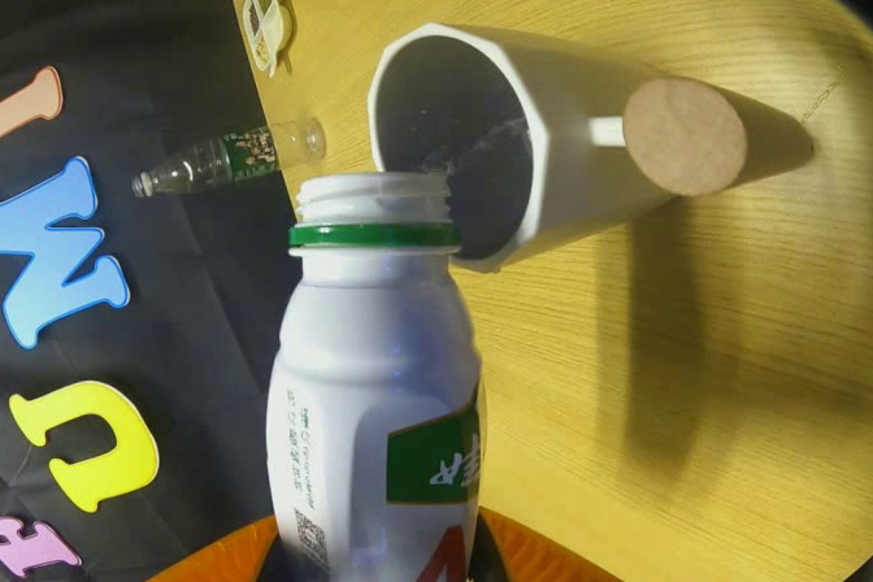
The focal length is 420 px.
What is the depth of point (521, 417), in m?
0.300
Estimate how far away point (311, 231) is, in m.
0.086
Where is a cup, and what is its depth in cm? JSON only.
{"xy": [554, 157], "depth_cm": 7.8}
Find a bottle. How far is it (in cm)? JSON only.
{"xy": [374, 437], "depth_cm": 8.3}
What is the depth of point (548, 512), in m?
0.316
